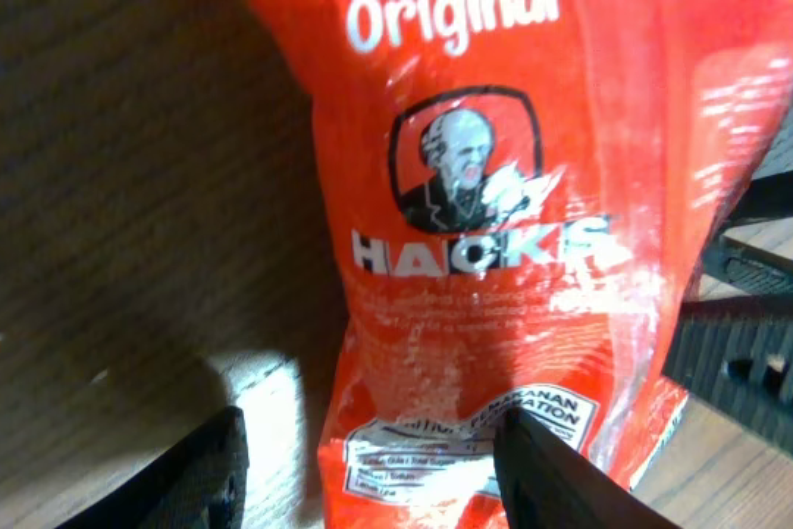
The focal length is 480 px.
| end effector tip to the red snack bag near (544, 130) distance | 65 mm |
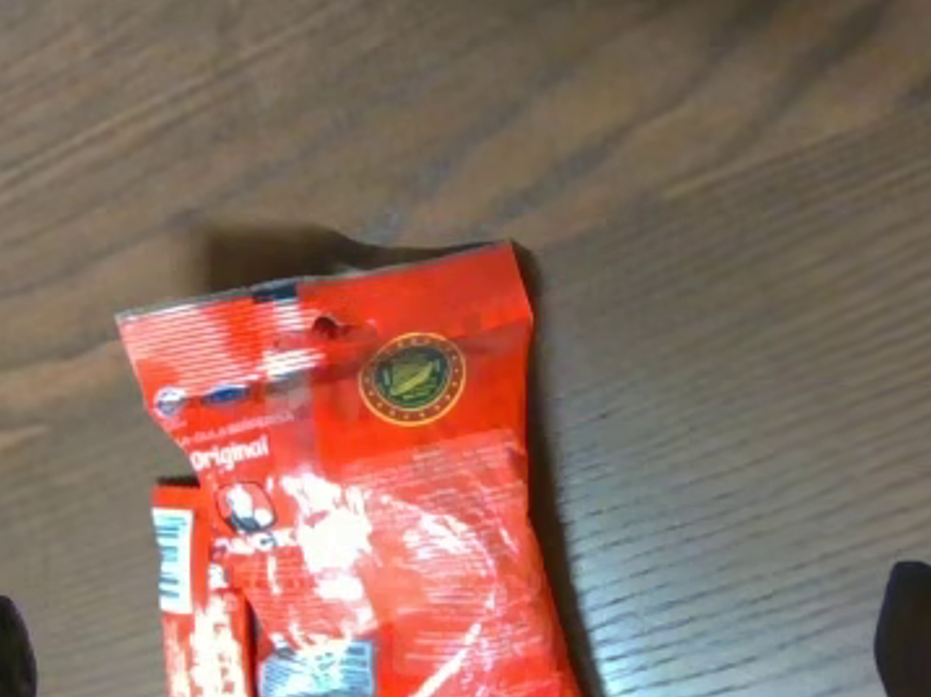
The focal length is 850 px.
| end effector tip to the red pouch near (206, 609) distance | 196 mm |
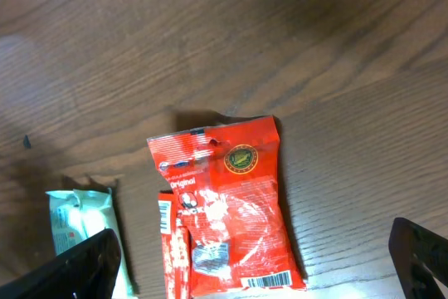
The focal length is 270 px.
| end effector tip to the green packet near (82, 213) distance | 250 mm |
